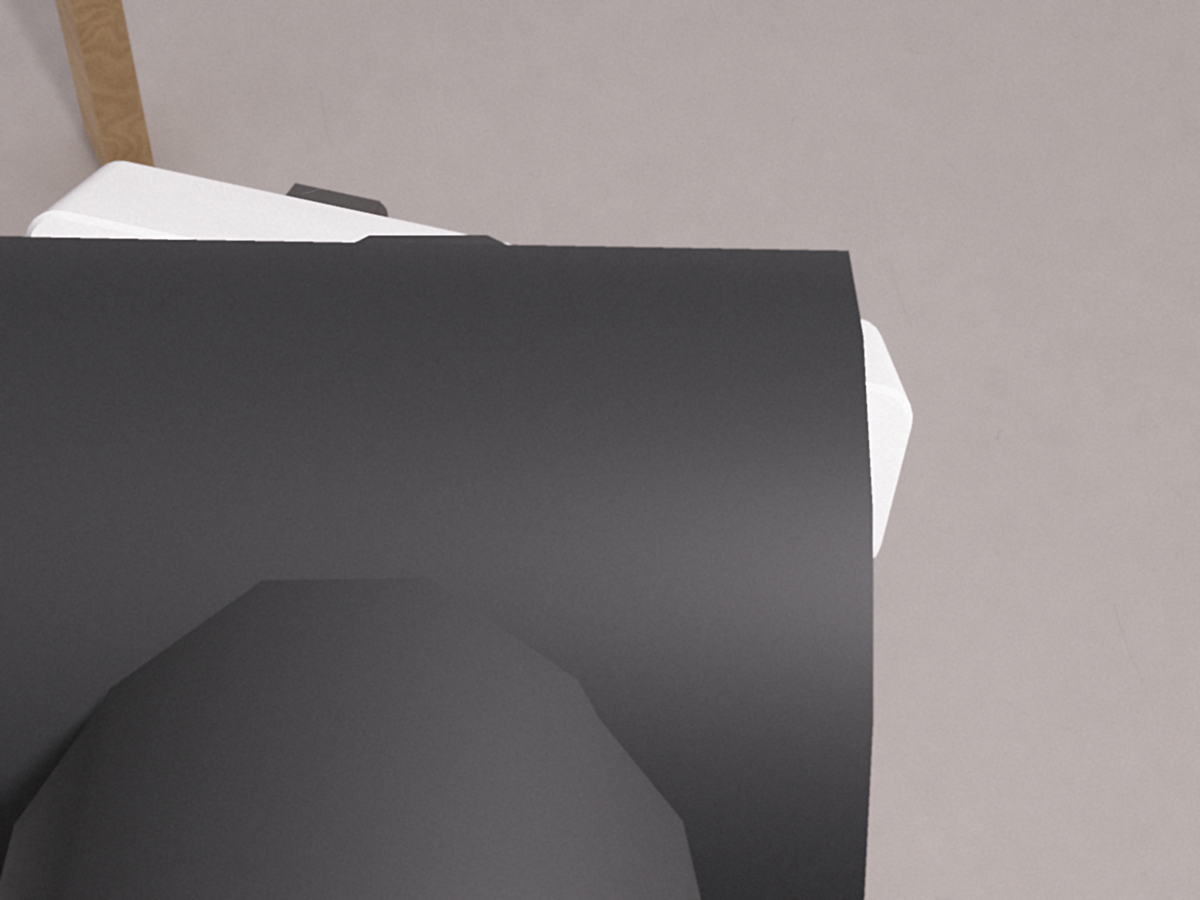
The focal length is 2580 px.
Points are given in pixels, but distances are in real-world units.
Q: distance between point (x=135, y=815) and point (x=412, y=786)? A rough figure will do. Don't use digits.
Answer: Three centimetres
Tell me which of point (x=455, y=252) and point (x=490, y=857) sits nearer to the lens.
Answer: Point (x=490, y=857)
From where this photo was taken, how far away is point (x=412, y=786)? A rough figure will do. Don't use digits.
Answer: Twenty-four centimetres
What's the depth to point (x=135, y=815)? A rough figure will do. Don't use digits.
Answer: Twenty-four centimetres
